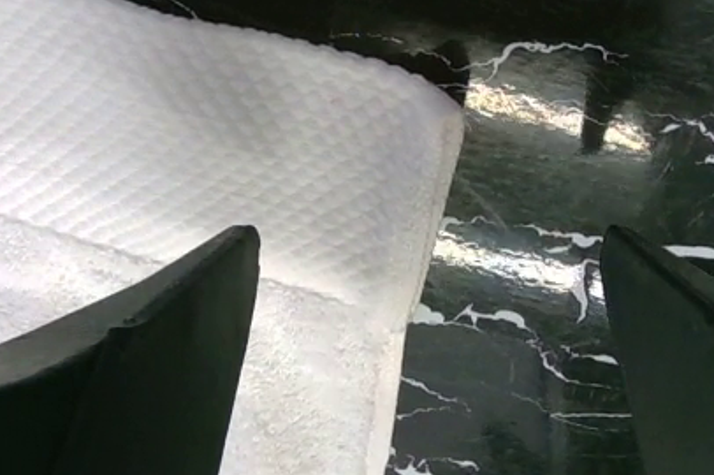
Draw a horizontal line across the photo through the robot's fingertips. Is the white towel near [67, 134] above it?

yes

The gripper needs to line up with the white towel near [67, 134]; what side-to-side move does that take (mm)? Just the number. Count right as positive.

-91

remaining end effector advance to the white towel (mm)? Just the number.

35

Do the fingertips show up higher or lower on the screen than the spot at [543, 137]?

lower

